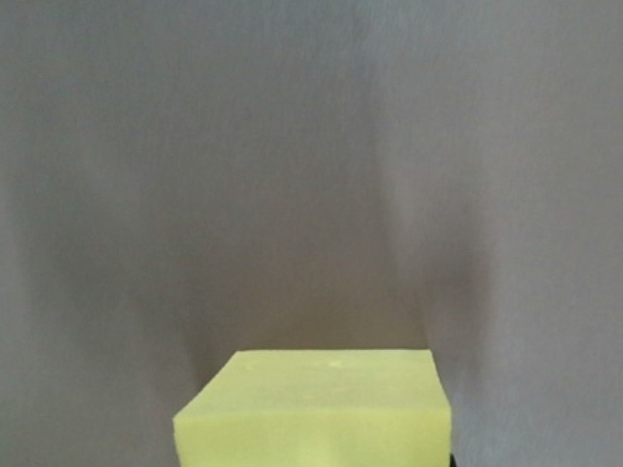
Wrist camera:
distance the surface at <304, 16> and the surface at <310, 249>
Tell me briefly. roughly 68 millimeters
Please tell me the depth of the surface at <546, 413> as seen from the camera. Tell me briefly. About 172 millimeters from the camera.
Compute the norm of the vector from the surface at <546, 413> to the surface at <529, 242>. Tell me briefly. ~56 millimeters
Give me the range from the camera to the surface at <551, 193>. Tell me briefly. Somewhere near 168 millimeters.
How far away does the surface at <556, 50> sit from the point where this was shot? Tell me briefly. I'd say 167 millimeters.
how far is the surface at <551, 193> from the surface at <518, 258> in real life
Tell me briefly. About 22 millimeters apart.
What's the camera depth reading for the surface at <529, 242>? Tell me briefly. Around 170 millimeters.
